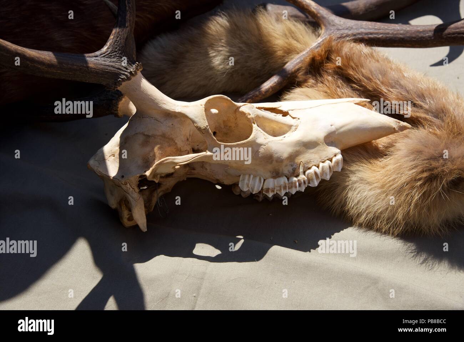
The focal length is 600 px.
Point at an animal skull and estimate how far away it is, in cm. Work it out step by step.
Position in the image: (230, 147)
Edge pixels: (91, 168), (406, 123)
Apparent size = √((406 − 91)² + (168 − 123)²) = 318 px
True size ≈ 37.0 cm
Distance from the camera = focal length × true size ÷ apparent size = 600 × 37.0 ÷ 318 = 69.8 cm
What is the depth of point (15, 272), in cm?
67.7
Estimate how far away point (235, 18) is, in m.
0.901
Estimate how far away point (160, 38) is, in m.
0.919
